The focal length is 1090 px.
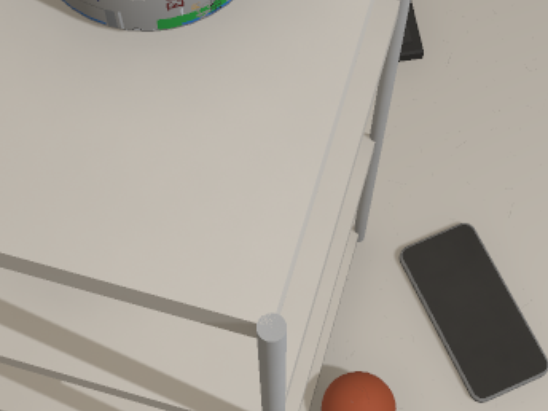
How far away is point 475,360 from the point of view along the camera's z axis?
0.859 m

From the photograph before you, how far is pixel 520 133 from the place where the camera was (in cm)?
94.9

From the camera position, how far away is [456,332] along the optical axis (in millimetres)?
868

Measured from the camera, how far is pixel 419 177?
3.058 ft

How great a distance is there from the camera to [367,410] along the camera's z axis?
2.611 feet

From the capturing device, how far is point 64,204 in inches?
14.21

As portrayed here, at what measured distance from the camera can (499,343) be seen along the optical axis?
86.5cm
